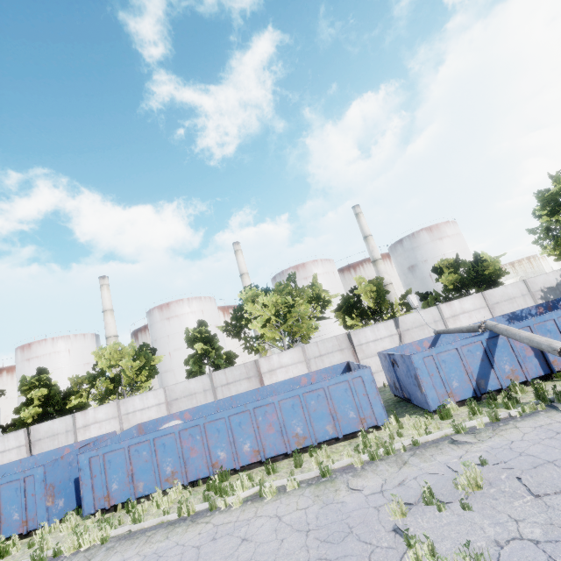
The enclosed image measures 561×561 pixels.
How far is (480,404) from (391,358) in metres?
3.75

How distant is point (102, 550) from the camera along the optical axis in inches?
311

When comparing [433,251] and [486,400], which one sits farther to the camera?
[433,251]

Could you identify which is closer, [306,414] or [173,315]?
[306,414]

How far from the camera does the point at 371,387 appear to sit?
10.8 m

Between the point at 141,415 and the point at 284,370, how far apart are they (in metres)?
9.38

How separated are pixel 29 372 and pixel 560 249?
70.7m

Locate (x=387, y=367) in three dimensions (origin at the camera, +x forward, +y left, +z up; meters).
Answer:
(13.98, -5.35, -4.35)

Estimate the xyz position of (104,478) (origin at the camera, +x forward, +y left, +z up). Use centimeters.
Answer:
(1048, 657, -739)

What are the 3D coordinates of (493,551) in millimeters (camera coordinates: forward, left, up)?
(4402, -3350, -4258)

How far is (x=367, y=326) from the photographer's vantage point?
58.7 ft

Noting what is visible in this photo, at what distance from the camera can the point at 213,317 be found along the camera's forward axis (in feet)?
173

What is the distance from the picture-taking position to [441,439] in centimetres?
848

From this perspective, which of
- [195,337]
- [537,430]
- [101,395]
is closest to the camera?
[537,430]

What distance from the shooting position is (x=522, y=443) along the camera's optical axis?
706 centimetres

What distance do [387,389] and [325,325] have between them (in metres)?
31.1

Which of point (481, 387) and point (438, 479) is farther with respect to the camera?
point (481, 387)

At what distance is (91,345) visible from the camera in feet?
179

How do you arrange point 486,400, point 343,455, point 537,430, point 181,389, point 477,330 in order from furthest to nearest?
point 181,389
point 477,330
point 486,400
point 343,455
point 537,430

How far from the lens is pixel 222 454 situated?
10516 mm

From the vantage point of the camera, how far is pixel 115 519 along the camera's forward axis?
31.8 ft

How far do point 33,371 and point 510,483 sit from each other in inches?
2527

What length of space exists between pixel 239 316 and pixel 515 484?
1763cm
